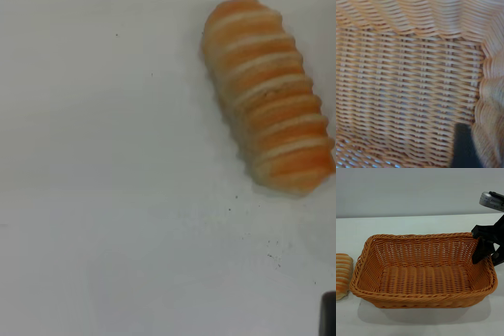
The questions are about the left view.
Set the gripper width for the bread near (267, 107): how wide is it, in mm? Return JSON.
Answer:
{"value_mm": 64}
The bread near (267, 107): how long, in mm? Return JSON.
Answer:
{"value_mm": 147}
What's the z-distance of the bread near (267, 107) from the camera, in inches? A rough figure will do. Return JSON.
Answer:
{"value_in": 15}
